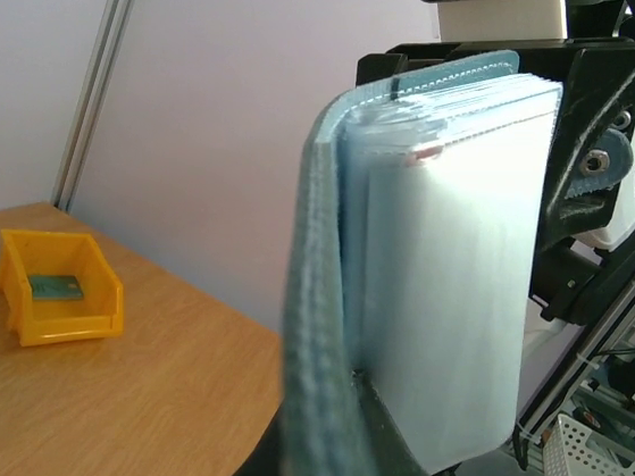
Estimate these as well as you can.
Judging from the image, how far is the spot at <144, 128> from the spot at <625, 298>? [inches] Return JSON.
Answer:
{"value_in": 35.1}
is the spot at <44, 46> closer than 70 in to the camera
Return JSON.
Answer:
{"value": true}
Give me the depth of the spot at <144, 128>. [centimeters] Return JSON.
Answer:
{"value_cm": 84.4}
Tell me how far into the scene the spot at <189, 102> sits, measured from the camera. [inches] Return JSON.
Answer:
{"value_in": 32.0}
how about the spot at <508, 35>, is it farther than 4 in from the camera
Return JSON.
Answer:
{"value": true}
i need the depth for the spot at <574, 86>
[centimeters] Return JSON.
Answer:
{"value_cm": 13.7}
